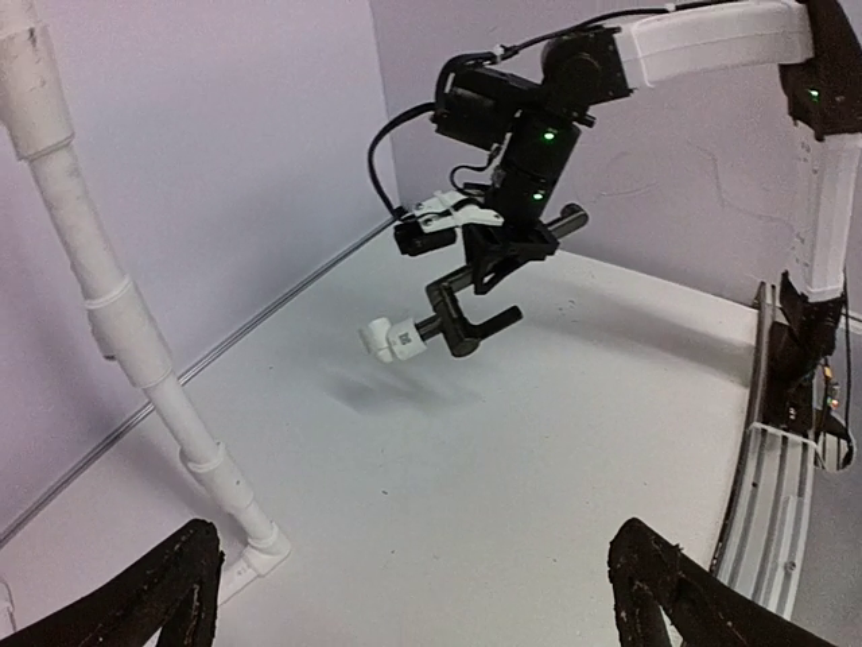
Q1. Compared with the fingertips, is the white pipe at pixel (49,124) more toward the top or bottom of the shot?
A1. top

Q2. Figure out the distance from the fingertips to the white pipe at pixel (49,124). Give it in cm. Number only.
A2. 23.2

